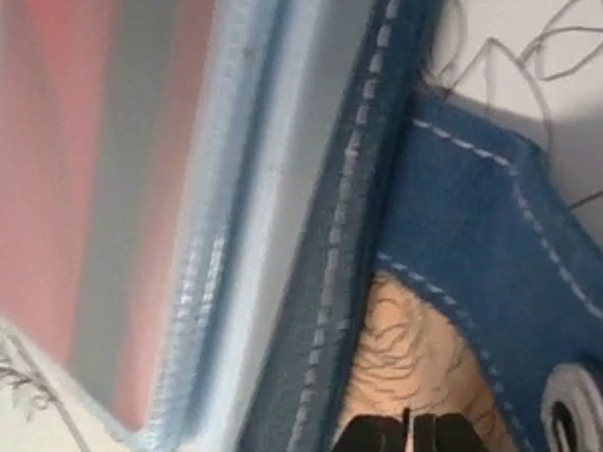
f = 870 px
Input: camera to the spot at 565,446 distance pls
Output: 85 mm, roughly.
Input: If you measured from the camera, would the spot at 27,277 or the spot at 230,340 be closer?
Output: Pretty sure it's the spot at 230,340.
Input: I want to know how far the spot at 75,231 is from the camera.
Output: Roughly 120 mm.
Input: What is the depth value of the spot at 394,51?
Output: About 90 mm.
